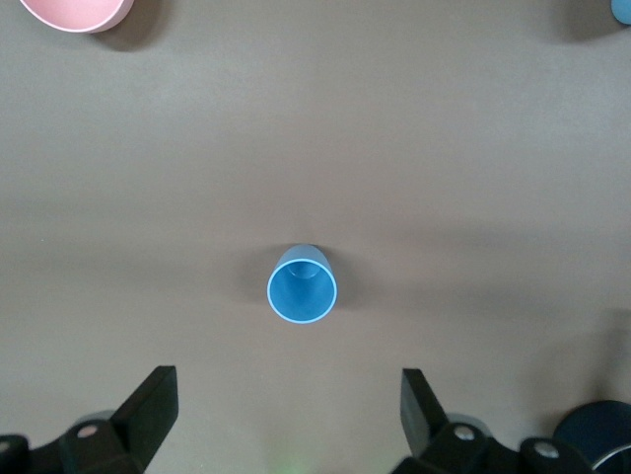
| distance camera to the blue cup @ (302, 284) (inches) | 20.4 |
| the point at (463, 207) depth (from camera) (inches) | 19.9 |
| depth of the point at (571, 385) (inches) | 22.5 |
